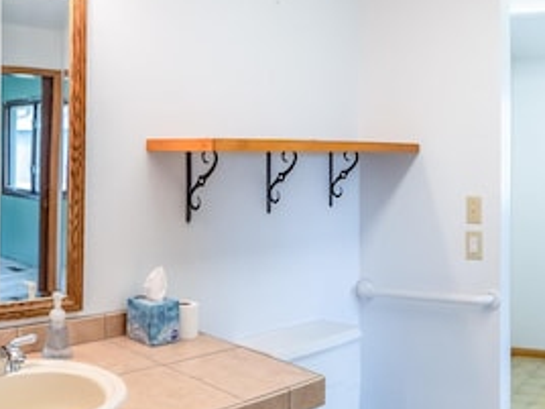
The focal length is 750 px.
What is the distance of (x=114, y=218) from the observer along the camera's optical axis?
7.39 feet

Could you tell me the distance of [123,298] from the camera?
2.27 meters

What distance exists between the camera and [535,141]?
4.92 m

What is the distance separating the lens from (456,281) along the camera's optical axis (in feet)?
9.42

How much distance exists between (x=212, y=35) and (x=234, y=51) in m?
0.11

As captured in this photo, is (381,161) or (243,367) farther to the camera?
(381,161)

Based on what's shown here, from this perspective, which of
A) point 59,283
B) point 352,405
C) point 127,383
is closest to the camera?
point 127,383

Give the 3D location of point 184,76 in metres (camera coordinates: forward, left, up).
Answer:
(2.43, 0.28, 0.41)

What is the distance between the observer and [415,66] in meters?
2.95

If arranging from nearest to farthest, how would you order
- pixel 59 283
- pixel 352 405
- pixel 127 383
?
pixel 127 383
pixel 59 283
pixel 352 405

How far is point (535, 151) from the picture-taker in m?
4.92

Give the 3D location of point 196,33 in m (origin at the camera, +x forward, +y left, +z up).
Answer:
(2.46, 0.24, 0.55)

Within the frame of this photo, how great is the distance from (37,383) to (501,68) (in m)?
1.97

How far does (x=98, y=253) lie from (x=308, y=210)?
0.90 m

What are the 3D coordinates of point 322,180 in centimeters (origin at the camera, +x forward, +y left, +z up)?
(291, -20, 10)

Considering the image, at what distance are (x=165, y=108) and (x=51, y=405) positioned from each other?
954 mm

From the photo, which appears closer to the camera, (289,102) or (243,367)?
(243,367)

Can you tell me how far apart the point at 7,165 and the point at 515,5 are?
295 centimetres

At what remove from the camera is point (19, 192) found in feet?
6.80

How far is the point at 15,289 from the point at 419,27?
1.80 metres

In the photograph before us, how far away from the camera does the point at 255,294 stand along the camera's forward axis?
2640mm

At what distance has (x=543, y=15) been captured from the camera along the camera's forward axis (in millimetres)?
3938
